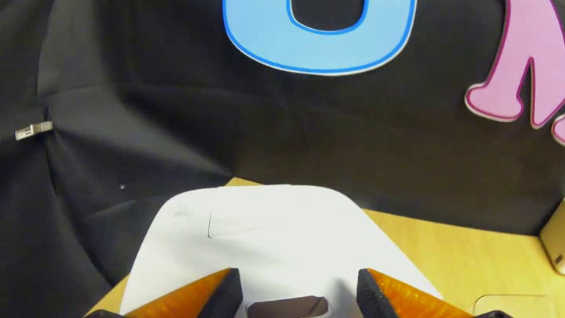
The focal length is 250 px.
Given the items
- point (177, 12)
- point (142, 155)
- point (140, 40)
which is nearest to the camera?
point (177, 12)

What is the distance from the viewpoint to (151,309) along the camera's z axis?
0.09m

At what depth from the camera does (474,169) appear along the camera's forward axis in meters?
0.38

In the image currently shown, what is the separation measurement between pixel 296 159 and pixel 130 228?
0.54m

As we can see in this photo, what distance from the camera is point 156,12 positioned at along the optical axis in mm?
353

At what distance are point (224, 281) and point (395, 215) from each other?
19.63 inches

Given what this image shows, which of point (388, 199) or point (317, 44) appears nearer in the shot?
point (317, 44)

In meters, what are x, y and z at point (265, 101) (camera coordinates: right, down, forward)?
(-0.030, -0.112, 0.421)

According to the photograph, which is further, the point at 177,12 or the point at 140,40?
the point at 140,40

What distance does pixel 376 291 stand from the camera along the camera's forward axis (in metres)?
0.11

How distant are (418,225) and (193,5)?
27.43 inches

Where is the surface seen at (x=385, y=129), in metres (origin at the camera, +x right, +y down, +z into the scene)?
(0.170, -0.058, 0.389)

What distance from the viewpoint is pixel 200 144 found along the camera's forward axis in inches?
21.47

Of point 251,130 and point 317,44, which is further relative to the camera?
point 251,130

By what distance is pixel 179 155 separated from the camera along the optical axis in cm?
58.4

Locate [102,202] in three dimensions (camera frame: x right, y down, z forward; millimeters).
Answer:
(-497, 127, 547)

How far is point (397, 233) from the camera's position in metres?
0.49

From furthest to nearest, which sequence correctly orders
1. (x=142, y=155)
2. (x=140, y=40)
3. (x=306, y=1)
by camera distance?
(x=142, y=155), (x=140, y=40), (x=306, y=1)

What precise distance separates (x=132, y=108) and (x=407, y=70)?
0.57m

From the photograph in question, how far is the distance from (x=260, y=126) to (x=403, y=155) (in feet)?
0.89

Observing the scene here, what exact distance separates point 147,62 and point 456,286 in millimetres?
795

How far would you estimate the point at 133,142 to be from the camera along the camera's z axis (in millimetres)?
542

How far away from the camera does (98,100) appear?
0.47 m
